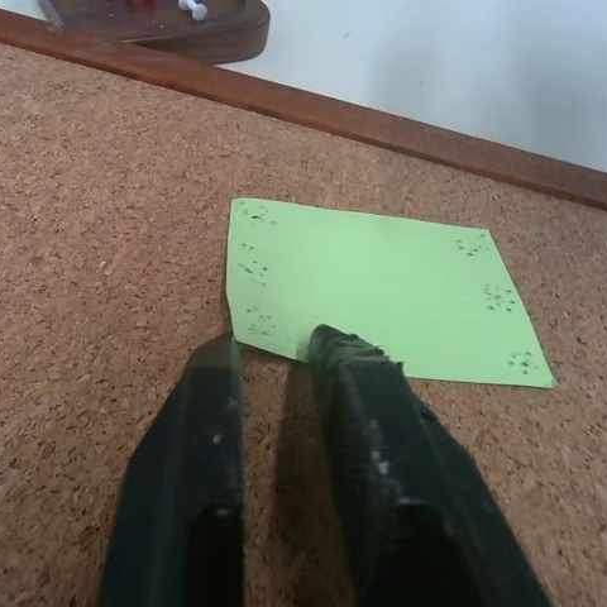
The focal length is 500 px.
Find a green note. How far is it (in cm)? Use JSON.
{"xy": [371, 300], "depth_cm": 12.1}
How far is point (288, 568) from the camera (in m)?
0.083
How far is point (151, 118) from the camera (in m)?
0.157
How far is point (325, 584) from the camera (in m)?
0.082
